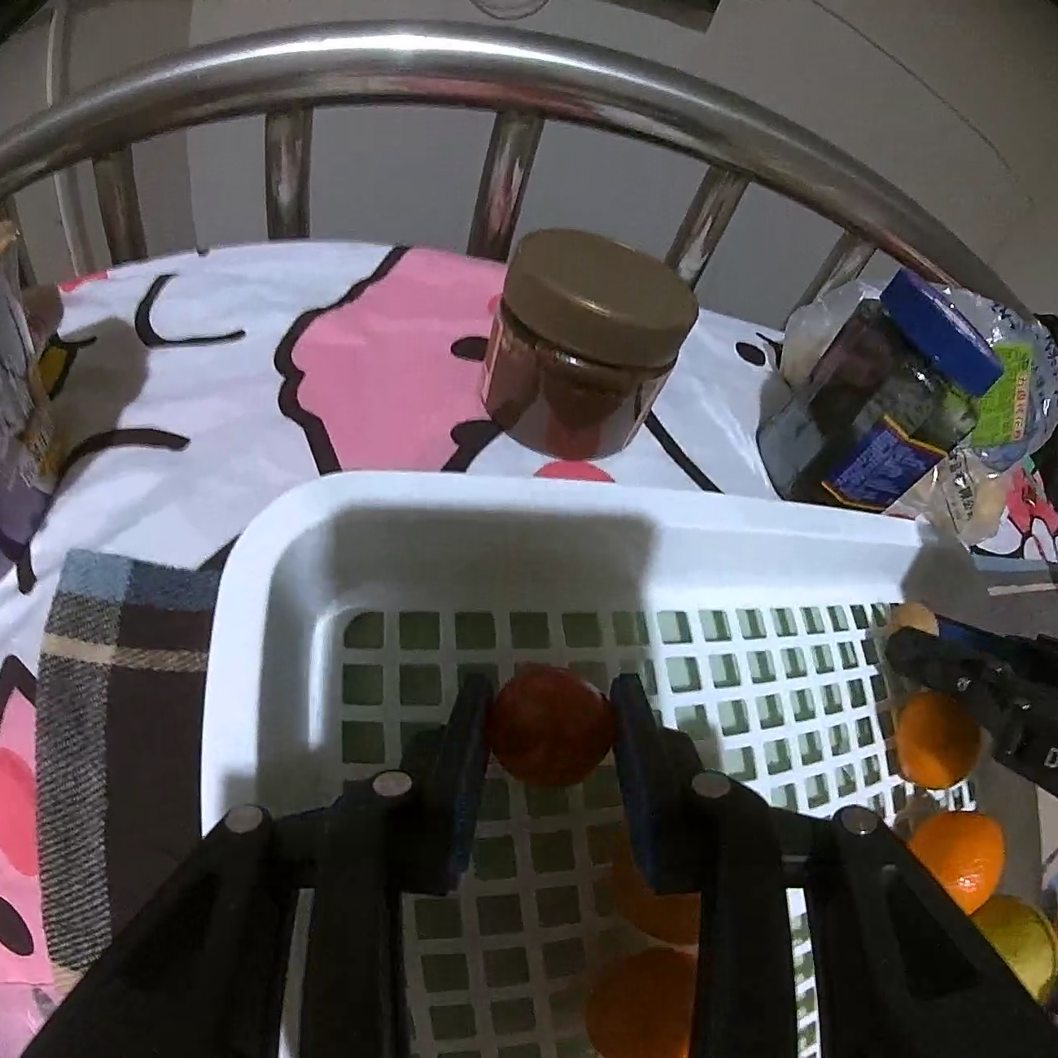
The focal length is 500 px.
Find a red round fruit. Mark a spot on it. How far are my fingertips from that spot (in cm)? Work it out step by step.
Where the fingertips would meet: pixel (548, 691), depth ~ 13.1 cm
Red round fruit: pixel (549, 725), depth ~ 10.4 cm
Ahead = object depth - fingertip depth = 10.4 - 13.1 = -2.7 cm
Right of the fingertips ~ 0.0 cm
Down from the fingertips ~ 0.1 cm
Straight-line distance = sqrt(ahead**2 + right**2 + down**2) = sqrt((-2.7)**2 + 0.0**2 + 0.1**2) = 2.7 cm
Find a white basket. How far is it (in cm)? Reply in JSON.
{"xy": [369, 589], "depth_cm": 13.4}
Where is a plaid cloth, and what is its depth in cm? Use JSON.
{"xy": [124, 648], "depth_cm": 11.1}
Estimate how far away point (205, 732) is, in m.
0.086
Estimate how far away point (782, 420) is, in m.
0.218
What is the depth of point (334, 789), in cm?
10.9
